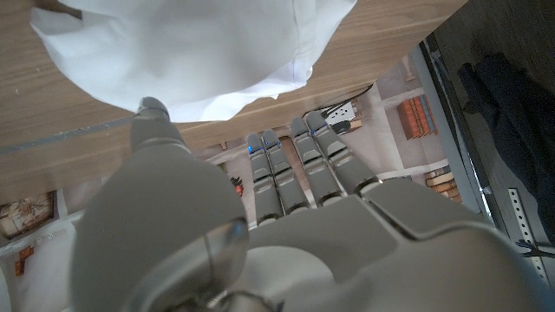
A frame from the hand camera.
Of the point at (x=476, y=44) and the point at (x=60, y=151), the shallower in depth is the point at (x=60, y=151).
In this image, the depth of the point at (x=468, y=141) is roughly 1302 mm.
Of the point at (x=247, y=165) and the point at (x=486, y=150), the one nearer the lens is the point at (x=247, y=165).
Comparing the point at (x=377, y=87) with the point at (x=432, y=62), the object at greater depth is the point at (x=432, y=62).
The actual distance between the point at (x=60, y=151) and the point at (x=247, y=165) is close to 361 mm.
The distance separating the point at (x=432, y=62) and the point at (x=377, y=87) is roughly 1246 mm.
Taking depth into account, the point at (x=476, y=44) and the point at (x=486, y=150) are 601 mm apart.
